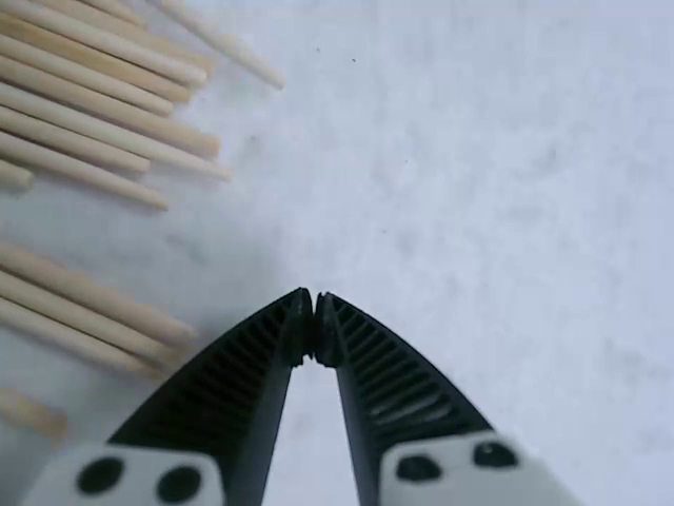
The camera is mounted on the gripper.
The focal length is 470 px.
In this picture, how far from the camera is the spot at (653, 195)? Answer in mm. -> 211
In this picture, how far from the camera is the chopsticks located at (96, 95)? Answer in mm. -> 149
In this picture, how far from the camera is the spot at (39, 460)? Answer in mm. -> 134
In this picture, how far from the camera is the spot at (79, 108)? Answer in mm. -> 148
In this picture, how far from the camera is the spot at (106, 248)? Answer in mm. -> 147
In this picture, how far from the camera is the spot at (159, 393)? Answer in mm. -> 96
